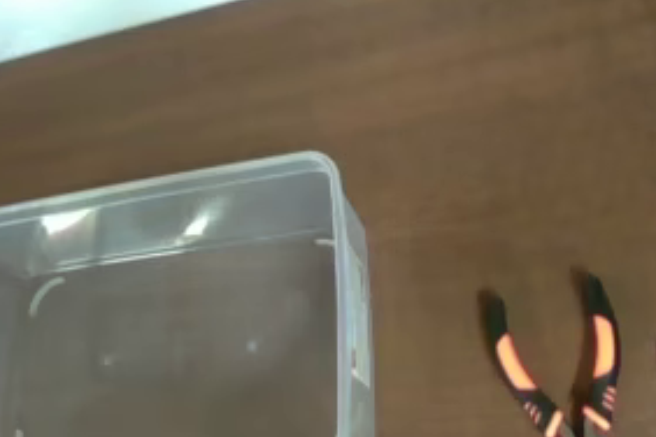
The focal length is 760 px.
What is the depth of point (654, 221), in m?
0.480
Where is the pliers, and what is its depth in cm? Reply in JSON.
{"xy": [587, 424], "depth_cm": 43.8}
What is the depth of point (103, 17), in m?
0.672
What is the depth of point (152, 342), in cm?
56.1
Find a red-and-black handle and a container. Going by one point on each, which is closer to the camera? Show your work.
Red-and-black handle: pixel (529, 396), depth ≈ 45.0 cm
Container: pixel (138, 328), depth ≈ 56.9 cm
Depths: 45.0 < 56.9
Answer: red-and-black handle
